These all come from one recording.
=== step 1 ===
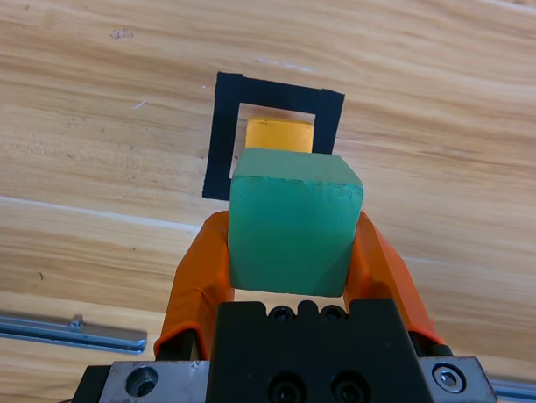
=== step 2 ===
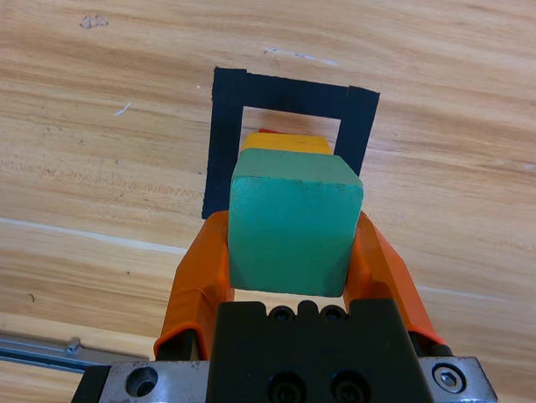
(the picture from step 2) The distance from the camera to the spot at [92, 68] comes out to 21.6 cm.
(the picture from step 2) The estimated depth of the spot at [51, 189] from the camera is 24.7 cm.
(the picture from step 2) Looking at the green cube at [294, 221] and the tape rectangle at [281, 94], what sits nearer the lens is the green cube.
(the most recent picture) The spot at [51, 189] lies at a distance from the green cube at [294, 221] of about 21.6 cm.
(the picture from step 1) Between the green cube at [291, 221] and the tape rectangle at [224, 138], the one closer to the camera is the green cube.
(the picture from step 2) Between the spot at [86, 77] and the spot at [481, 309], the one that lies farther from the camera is the spot at [481, 309].
